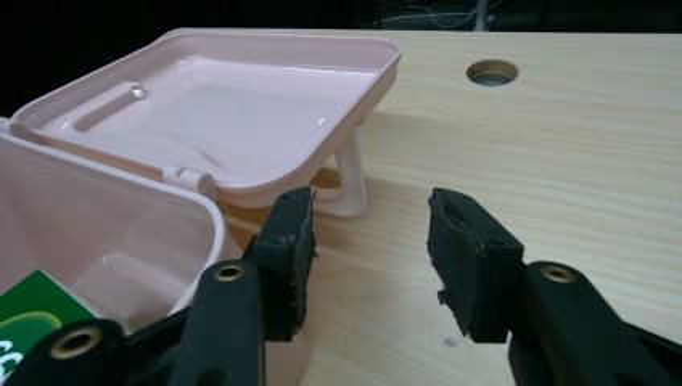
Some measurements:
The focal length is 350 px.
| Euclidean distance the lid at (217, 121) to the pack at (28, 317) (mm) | 145 |
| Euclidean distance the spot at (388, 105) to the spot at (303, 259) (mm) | 295 |
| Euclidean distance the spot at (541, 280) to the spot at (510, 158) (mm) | 236 |
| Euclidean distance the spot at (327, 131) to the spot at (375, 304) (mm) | 115 |
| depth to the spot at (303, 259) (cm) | 8.2 |
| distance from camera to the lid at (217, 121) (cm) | 23.5 |
